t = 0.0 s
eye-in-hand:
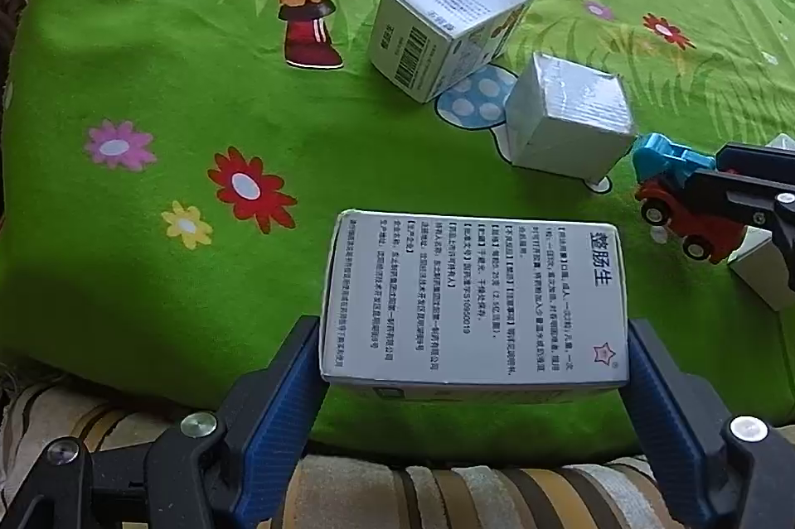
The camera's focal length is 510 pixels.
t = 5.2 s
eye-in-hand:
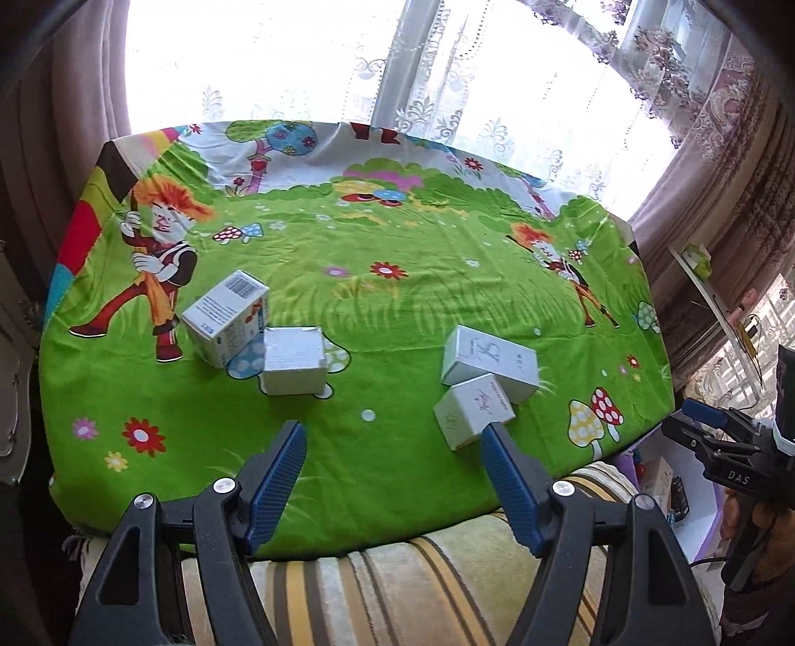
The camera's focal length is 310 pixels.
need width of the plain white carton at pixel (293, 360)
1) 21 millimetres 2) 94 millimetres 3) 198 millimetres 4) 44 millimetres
4
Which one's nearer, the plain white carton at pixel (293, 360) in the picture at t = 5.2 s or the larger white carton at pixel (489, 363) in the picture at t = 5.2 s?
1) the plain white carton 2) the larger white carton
1
